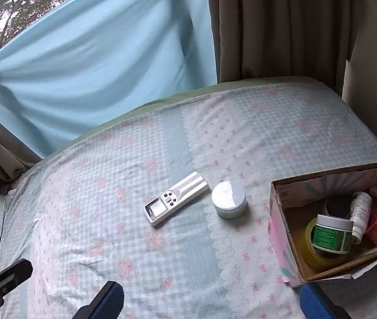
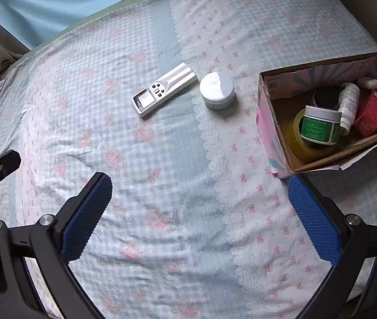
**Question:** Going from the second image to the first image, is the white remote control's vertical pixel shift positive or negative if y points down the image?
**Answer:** positive

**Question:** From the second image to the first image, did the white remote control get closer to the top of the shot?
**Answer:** no

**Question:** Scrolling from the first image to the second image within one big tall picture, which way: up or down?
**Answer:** down

